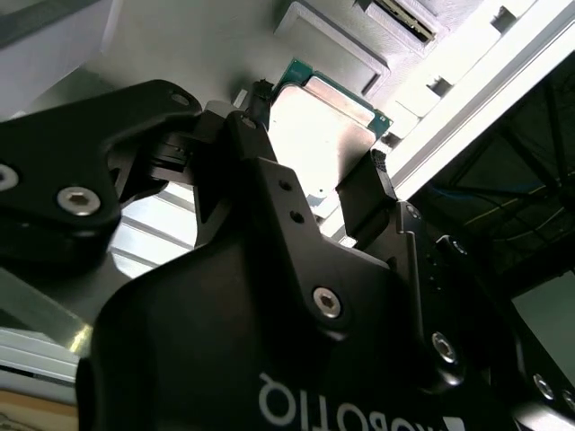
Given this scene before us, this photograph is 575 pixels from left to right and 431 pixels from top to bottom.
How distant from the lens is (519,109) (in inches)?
40.43

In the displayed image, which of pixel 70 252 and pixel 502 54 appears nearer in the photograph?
pixel 70 252

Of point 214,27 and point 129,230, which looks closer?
point 214,27

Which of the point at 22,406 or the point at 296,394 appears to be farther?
the point at 22,406

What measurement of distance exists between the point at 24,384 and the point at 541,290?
1.476 metres

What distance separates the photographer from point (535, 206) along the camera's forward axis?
1.291 meters

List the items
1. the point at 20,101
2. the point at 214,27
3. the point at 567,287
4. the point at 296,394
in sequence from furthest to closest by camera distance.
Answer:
the point at 567,287, the point at 214,27, the point at 20,101, the point at 296,394

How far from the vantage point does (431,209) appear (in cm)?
128.1

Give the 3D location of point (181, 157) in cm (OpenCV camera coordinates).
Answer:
(-3.2, -1.7, 10.9)

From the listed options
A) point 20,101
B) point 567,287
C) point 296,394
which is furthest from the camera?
point 567,287

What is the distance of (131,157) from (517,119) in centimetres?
123.5

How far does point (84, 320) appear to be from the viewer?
59 millimetres

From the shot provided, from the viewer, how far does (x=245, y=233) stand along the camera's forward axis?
0.278 ft

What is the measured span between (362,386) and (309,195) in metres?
0.110

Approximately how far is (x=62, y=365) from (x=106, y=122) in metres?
0.479

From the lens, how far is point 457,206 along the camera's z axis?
128.8 centimetres

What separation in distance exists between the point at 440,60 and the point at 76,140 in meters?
0.182

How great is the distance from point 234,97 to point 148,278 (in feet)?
0.500

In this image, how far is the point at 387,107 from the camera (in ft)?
0.671

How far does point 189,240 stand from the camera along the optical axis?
281mm

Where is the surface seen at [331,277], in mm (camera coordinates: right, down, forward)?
(10, 13, 75)

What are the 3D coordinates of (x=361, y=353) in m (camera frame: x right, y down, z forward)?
(0.016, 0.029, 0.073)

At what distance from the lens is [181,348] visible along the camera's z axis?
0.058 metres
